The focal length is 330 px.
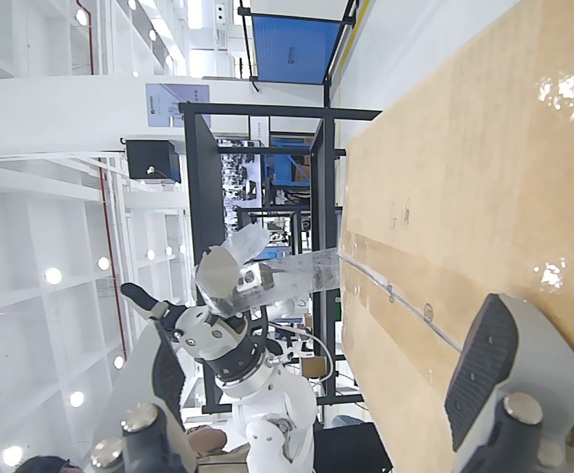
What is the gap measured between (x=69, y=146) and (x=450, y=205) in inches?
156.35

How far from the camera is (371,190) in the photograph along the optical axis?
262mm

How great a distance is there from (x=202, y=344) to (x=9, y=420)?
4.263m

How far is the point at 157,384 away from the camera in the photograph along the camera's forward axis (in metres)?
0.089

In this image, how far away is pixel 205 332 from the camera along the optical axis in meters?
0.368

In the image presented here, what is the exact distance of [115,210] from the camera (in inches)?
189.76

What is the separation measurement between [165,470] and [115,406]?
0.095 ft

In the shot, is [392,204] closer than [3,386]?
Yes

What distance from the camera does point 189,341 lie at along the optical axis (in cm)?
38.3

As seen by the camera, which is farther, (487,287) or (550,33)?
(487,287)

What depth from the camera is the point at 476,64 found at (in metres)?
0.122

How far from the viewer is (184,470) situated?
64 mm

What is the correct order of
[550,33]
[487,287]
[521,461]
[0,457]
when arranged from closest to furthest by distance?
1. [521,461]
2. [550,33]
3. [487,287]
4. [0,457]

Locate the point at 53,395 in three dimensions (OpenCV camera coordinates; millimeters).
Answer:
(-2668, 1818, 3842)

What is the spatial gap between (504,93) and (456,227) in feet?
0.167

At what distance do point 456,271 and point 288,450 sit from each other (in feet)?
1.238

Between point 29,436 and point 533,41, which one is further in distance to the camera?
point 29,436

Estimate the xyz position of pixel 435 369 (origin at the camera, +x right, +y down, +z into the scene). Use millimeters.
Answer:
(71, 66, 146)

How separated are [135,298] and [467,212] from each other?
363 mm

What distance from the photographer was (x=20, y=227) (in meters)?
3.851

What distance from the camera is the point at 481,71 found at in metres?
0.113

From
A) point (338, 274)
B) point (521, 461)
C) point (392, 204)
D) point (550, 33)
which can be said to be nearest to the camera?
point (521, 461)

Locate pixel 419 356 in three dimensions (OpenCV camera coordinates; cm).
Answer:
(7.0, 6.6, 16.4)
